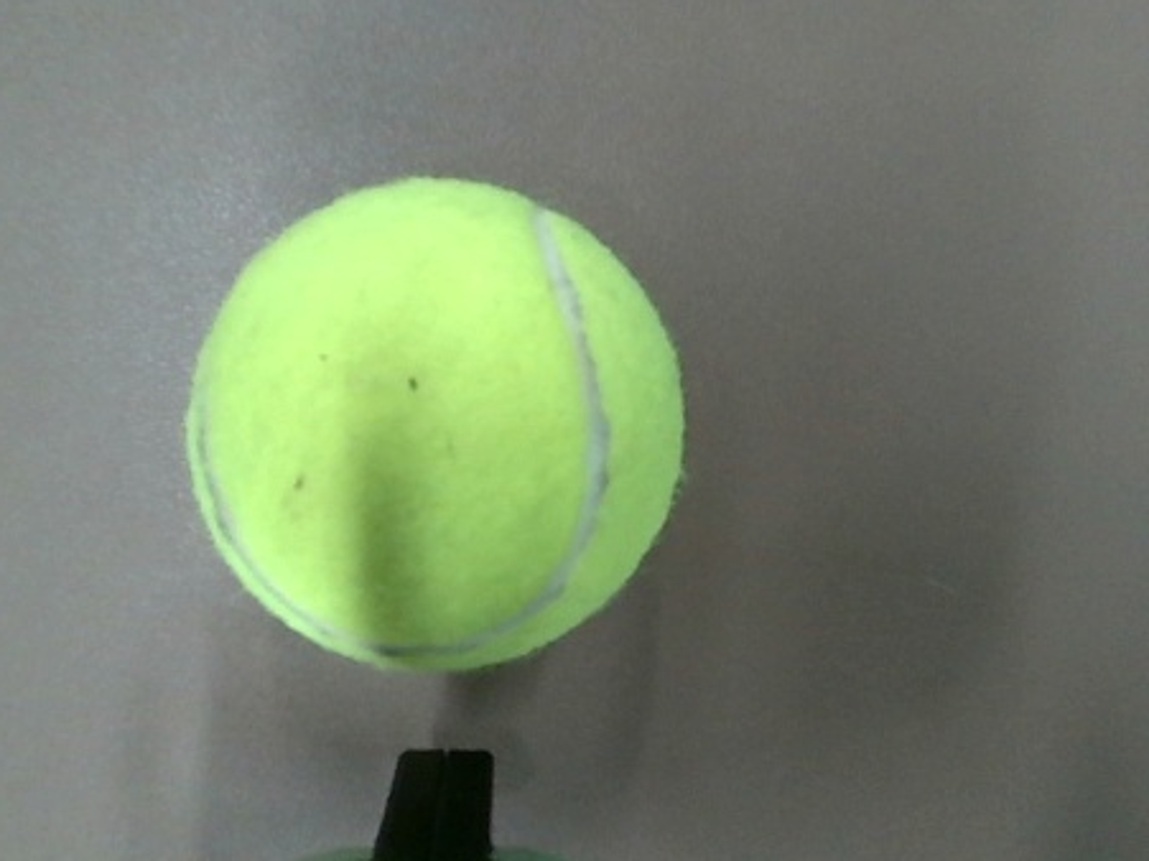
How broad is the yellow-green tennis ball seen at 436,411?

Width-wise, the yellow-green tennis ball seen at 436,411 comes in at 5.9 cm.

